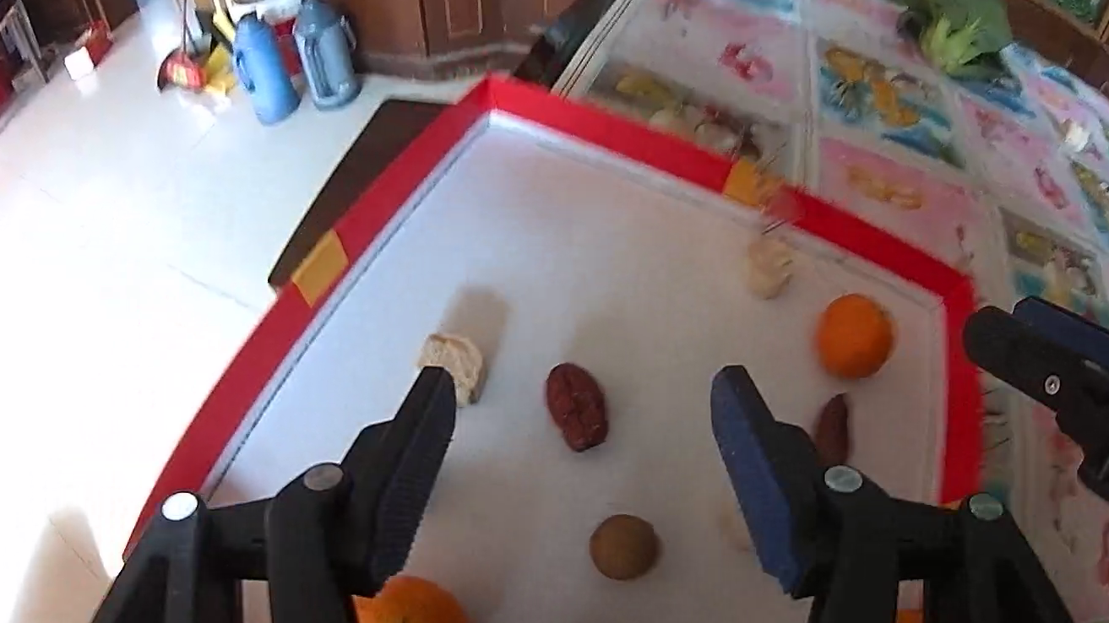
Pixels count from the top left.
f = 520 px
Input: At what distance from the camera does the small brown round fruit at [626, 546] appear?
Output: Around 129 mm.
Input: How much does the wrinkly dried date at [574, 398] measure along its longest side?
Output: Around 29 mm.
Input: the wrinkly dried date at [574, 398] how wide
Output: Around 18 mm.
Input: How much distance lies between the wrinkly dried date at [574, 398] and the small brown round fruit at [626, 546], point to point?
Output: Around 51 mm.
